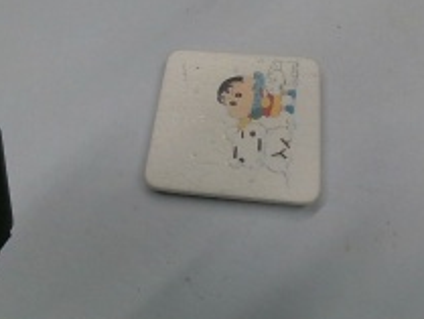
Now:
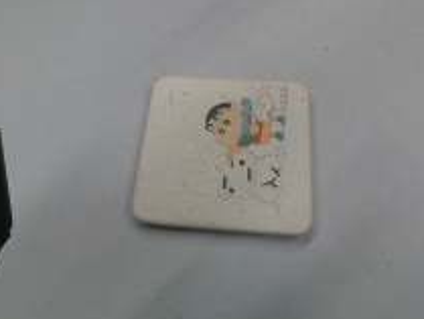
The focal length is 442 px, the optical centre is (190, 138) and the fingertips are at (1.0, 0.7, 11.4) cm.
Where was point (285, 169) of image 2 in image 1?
[294, 141]
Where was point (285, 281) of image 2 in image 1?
[292, 248]
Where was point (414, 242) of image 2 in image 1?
[420, 215]
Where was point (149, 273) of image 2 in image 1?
[160, 237]
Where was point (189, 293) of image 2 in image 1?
[199, 258]
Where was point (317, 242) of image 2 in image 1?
[324, 212]
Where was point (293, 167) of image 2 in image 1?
[302, 139]
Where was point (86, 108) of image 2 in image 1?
[101, 80]
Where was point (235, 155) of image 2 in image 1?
[246, 127]
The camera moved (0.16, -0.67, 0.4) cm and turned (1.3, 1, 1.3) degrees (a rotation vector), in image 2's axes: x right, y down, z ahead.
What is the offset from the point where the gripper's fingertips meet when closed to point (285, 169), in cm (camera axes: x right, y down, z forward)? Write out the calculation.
In image 1: (294, 141)
Lens distortion: small
Without the rotation = (294, 141) rotated by (-1.3, -1, -1.3) degrees = (286, 149)
Parallax in y = 149 − 169 = -20 px
Pixels from centre = 149 − 138 = 11 px
Depth = (focal length × move down − pixels from centre × move ahead) ÷ parallax = (442 × (-0.67) − 11 × 0.4) ÷ (-20) = (-296.14 − 4.4) ÷ (-20) = -300.54 ÷ (-20) = 15.0 cm
Right of the camera = (x − centre x) × depth ÷ focal length = (285 − 190) × 15.0 ÷ 442 = 3.2 cm
Down from the camera = (y − centre y) × depth ÷ focal length = (169 − 138) × 15.0 ÷ 442 = 1.1 cm
Offset = (right, down, depth) − fingertips = (3.2, 1.1, 15.0) − (1.0, 0.7, 11.4) = (2.2, 0.4, 3.6) cm
Is that point where the fingertips would close? no
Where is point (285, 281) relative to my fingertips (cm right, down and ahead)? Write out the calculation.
In image 1: (292, 248)
Lens distortion: small
Without the rotation = (292, 248) rotated by (-1.3, -1, -1.3) degrees = (287, 256)
Parallax in y = 256 − 281 = -25 px
Pixels from centre = 256 − 138 = 118 px
Depth = (focal length × move down − pixels from centre × move ahead) ÷ parallax = (442 × (-0.67) − 118 × 0.4) ÷ (-25) = (-296.14 − 47.2) ÷ (-25) = -343.34 ÷ (-25) = 13.7 cm
Right of the camera = (x − centre x) × depth ÷ focal length = (285 − 190) × 13.7 ÷ 442 = 2.9 cm
Down from the camera = (y − centre y) × depth ÷ focal length = (281 − 138) × 13.7 ÷ 442 = 4.4 cm
Offset = (right, down, depth) − fingertips = (2.9, 4.4, 13.7) − (1.0, 0.7, 11.4) = (1.9, 3.7, 2.3) cm
Is that point where the fingertips would close? no
